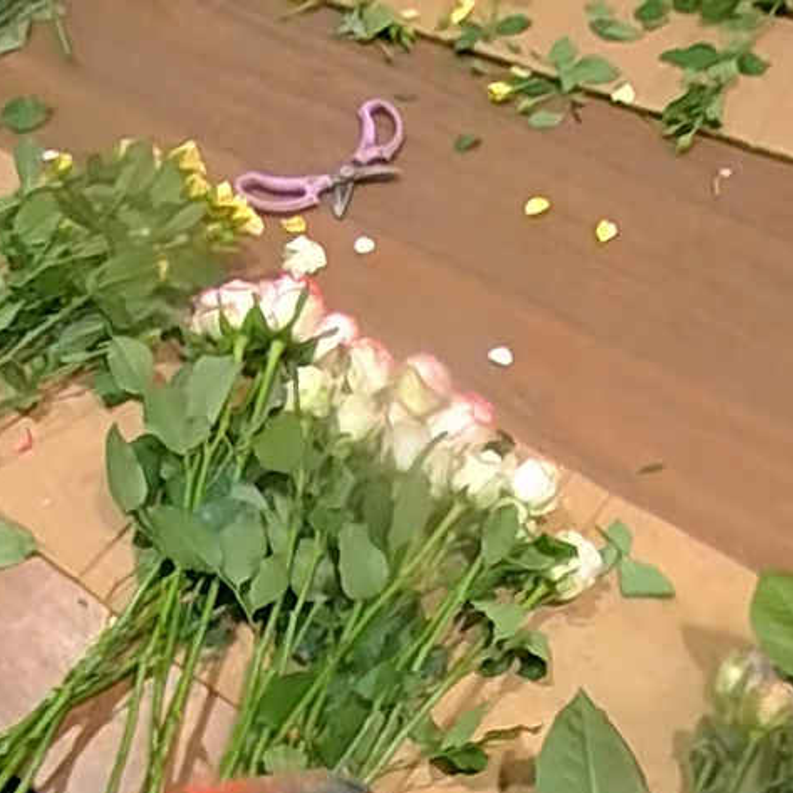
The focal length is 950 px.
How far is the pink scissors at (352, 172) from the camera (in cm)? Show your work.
Opposite edges: (250, 208), (403, 119)
Real span across the view: about 17.2 cm
Span in the image = sqrt((403 - 250)^2 + (208 - 119)^2) = 177 px
Distance from the camera = focal length * real span / span in the image = 950 * 17.2 / 177 = 92.3 cm
